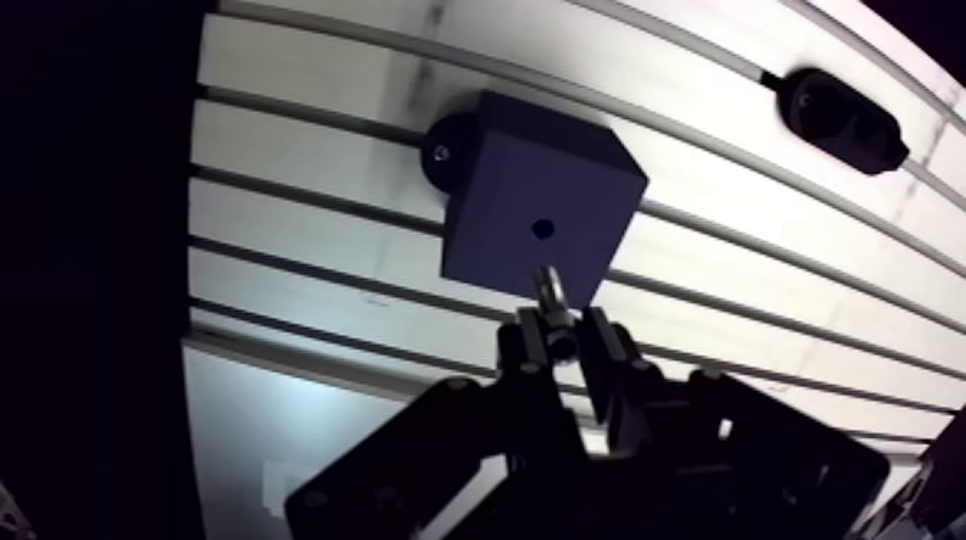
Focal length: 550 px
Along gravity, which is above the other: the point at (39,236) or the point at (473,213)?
The point at (473,213)
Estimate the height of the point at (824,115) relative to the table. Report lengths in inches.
0.7 inches
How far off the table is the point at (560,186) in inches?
2.8 inches
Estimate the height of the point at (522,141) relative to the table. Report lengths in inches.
2.7 inches
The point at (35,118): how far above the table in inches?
0.0 inches
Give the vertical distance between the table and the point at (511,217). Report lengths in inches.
2.7 inches
